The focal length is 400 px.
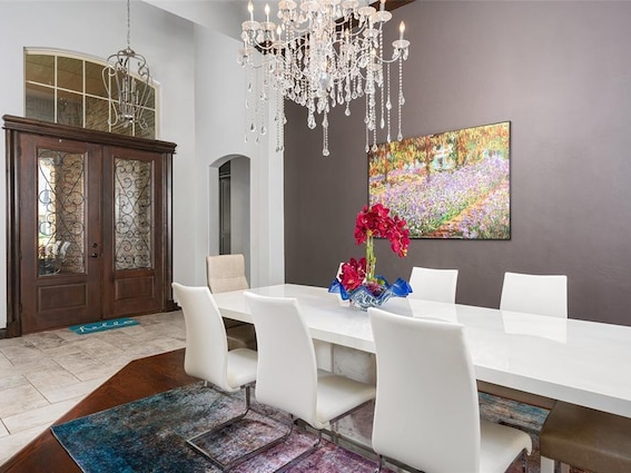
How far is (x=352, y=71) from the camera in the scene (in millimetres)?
2967

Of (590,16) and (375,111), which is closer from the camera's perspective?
(590,16)

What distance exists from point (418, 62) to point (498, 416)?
3.05 metres

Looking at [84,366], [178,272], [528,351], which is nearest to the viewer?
[528,351]

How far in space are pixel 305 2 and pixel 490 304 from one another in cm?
274

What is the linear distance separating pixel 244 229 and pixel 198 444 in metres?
5.53

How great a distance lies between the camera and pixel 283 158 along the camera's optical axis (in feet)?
16.5

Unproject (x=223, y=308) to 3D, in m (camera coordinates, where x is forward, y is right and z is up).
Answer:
(2.39, -0.56, -0.44)

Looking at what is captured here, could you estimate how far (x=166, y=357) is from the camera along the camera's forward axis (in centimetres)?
379

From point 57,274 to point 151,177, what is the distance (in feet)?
5.87

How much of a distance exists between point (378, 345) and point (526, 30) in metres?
3.02

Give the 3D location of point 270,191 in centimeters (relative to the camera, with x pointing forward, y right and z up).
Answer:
(488, -55, 55)

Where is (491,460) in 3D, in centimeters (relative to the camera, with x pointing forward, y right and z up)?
(133, 57, -73)

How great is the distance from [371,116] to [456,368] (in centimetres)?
230

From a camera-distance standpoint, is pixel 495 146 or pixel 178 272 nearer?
pixel 495 146

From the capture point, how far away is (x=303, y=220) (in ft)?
15.7

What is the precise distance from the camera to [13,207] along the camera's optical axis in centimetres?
445

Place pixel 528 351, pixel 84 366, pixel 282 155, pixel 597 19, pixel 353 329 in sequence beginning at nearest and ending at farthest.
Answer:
1. pixel 528 351
2. pixel 353 329
3. pixel 597 19
4. pixel 84 366
5. pixel 282 155

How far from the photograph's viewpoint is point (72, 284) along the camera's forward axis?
194 inches

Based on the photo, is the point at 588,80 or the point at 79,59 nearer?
the point at 588,80

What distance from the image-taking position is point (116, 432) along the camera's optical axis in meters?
2.31

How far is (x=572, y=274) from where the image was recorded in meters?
3.01

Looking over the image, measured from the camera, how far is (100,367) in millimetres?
3505
